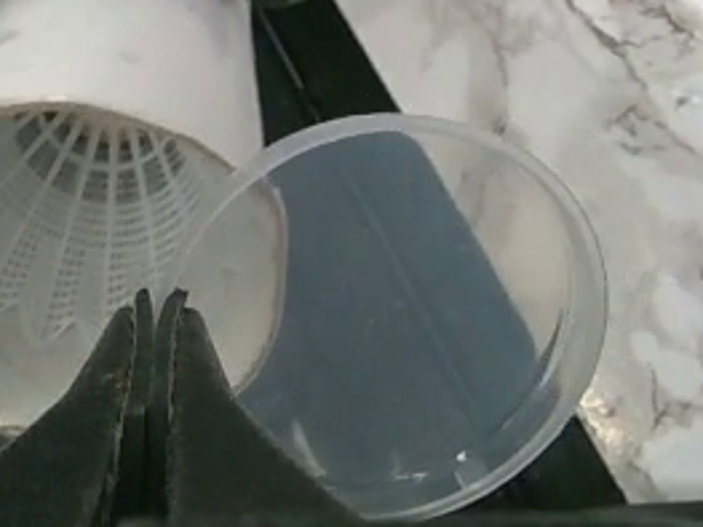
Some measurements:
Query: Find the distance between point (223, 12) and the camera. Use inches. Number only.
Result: 8.1
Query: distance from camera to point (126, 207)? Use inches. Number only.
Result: 8.0
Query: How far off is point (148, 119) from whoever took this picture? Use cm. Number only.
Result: 15.1
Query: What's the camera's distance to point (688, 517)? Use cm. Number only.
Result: 34.5
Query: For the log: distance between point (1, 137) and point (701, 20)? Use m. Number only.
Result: 0.270
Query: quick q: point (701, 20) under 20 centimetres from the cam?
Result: no
